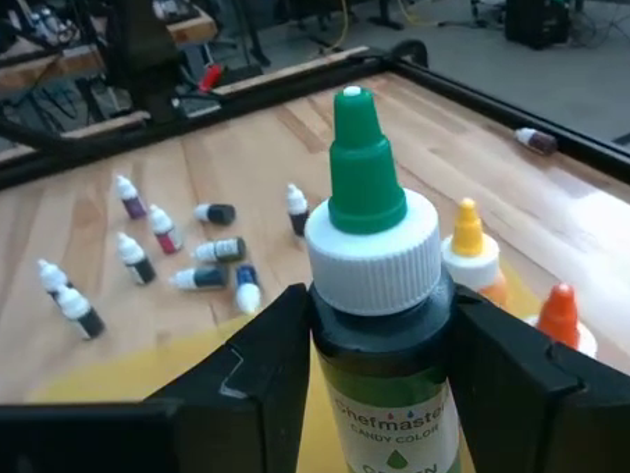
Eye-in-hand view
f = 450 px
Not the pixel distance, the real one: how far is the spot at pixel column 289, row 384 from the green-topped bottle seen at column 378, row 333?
~0.9 inches.
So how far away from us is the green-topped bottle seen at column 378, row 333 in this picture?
~3.5 inches.
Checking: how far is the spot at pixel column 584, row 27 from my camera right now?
~123.1 inches.
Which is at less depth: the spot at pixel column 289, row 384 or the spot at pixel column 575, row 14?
The spot at pixel column 289, row 384.
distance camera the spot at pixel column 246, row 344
~3.0 inches.
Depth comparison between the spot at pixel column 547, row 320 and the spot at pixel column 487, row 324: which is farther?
The spot at pixel column 547, row 320.
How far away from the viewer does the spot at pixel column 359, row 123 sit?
~3.0 inches.
